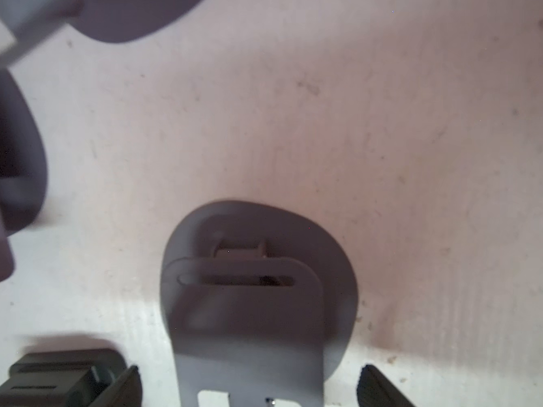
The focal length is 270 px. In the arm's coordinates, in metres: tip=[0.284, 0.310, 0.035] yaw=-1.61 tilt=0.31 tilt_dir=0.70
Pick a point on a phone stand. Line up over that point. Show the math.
Phone stand: pixel (243, 321)
Going straight down, the gripper lands at: (259, 364)
Error right in the picture: about -0.006 m
Error up in the picture: about 0.017 m
Picture right, in the arm's axes = (cos(yaw), sin(yaw)) = (cos(-1.61), sin(-1.61)) = (-0.039, -0.999)
Picture up, in the arm's axes = (-sin(yaw), cos(yaw)) = (0.999, -0.039)
Move = error right * picture right + error up * picture up = -0.006 * (-0.039, -0.999) + 0.017 * (0.999, -0.039) = (0.017, 0.005) m
Goal = tip + move = (0.284, 0.310) + (0.017, 0.005) = (0.301, 0.315) m
Length of the move = sqrt(0.017^2 + 0.005^2) = 0.018 m
Lined up before moving (within 0.02 m)? 0.018 < 0.02, so yes
